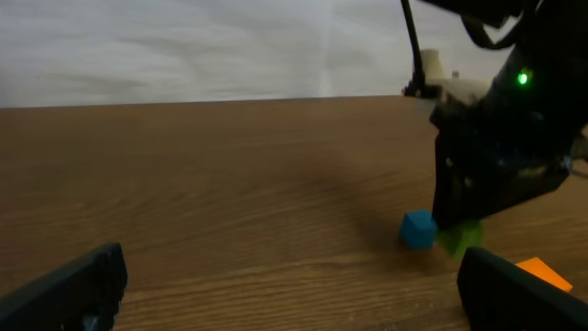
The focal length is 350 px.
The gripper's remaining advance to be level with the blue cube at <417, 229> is twenty centimetres.
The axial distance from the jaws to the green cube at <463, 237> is sixteen centimetres.
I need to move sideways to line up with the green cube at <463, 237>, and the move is thirteen centimetres to the right.
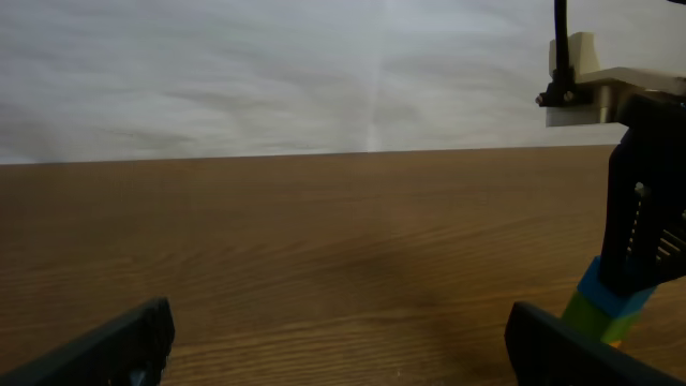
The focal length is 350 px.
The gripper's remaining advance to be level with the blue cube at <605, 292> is ten centimetres.
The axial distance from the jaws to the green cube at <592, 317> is ten centimetres.
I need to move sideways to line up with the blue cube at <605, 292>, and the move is sixteen centimetres to the right.
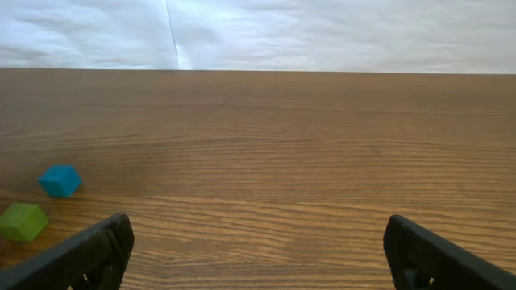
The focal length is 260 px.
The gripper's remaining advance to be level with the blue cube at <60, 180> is seventeen centimetres.
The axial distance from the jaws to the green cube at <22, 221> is eleven centimetres.
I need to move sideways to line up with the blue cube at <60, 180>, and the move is twenty-three centimetres to the left.
